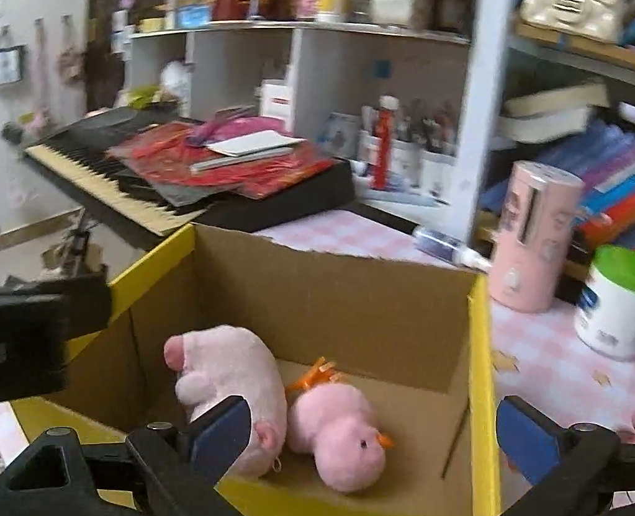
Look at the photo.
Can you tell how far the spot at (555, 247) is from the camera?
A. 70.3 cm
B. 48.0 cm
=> B
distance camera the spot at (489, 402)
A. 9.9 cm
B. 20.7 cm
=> B
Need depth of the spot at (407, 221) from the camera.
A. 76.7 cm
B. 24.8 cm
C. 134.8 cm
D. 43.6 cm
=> A
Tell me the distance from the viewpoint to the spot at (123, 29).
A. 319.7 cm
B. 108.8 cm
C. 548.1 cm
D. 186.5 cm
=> D
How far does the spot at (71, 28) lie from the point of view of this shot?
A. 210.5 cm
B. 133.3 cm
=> A
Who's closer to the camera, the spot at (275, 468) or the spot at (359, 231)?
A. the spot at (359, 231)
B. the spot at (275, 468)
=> B
